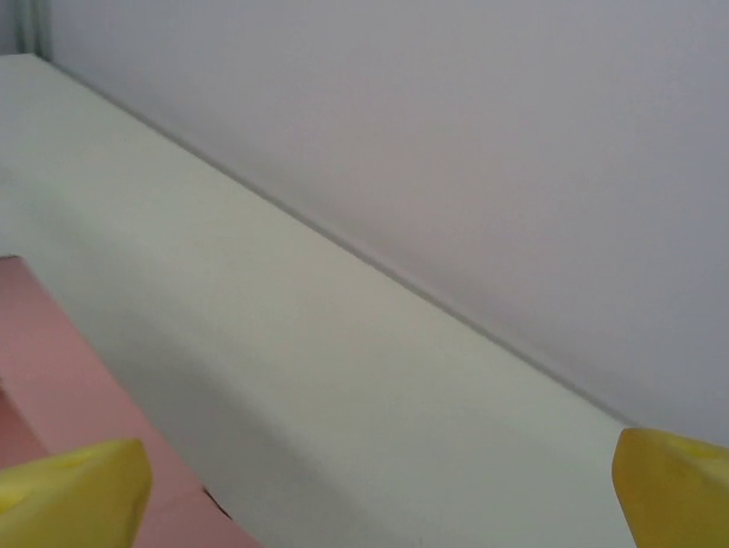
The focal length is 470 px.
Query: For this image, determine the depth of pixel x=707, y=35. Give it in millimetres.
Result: Roughly 359 millimetres.
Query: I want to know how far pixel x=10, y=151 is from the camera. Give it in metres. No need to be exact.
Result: Around 0.49 metres.
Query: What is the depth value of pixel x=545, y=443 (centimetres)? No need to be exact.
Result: 47 centimetres from the camera.
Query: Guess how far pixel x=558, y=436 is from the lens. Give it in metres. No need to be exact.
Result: I'd estimate 0.49 metres.
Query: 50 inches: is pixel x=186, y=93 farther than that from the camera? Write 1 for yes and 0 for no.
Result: 0
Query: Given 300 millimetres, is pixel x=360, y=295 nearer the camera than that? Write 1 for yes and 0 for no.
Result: 0
